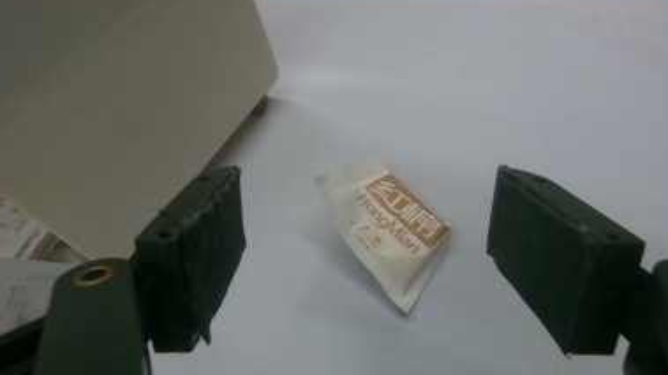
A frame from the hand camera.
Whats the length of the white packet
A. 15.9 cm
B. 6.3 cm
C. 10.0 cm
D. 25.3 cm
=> B.
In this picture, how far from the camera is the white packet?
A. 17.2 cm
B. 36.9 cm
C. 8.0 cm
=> A.
